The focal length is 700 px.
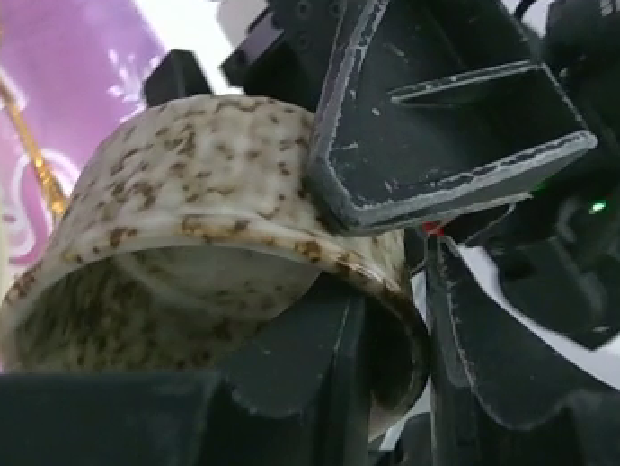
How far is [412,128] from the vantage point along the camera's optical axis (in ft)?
0.422

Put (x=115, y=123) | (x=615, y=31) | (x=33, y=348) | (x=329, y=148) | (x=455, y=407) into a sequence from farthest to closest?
(x=115, y=123), (x=615, y=31), (x=33, y=348), (x=329, y=148), (x=455, y=407)

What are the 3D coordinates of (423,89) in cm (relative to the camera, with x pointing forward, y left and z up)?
(13.6, -2.2, 2.9)

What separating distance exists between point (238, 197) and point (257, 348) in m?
0.027

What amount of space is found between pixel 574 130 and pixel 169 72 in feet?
0.425

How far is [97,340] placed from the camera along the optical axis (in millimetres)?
149

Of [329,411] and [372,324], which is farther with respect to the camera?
[372,324]

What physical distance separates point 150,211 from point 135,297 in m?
0.052

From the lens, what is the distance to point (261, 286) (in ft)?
0.531

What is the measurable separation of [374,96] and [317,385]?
0.066 metres

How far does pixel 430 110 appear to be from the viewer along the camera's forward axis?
137mm

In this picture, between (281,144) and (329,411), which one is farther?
(281,144)

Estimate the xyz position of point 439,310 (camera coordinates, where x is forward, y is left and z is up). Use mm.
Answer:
(103, -19, -11)

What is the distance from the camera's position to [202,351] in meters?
0.162

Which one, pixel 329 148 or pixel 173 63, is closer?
pixel 329 148

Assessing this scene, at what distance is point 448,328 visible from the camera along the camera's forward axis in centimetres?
9.5

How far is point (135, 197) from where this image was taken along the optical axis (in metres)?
0.113

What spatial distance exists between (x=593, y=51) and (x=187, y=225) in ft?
0.575

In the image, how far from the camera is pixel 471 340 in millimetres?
90

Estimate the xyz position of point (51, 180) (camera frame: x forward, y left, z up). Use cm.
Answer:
(41.6, 14.5, 3.1)

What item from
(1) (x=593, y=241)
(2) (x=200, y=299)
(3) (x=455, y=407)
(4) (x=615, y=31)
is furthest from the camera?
(1) (x=593, y=241)

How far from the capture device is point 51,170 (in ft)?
1.369
